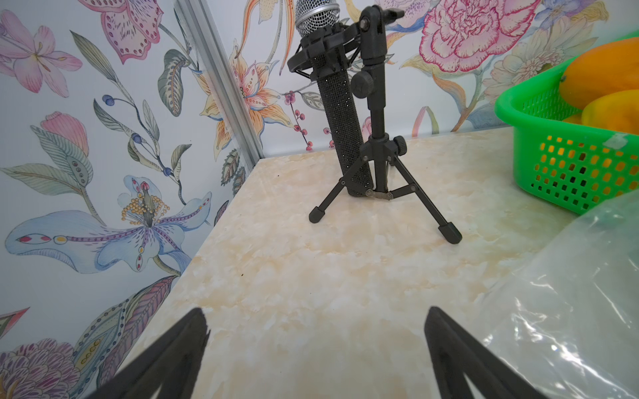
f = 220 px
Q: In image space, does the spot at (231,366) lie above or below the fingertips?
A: Below.
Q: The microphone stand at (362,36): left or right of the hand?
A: Right.
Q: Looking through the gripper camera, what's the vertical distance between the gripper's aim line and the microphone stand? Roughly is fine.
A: Up 12 centimetres.
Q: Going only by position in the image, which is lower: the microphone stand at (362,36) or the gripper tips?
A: The gripper tips.
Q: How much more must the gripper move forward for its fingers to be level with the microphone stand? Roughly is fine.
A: 17 centimetres.
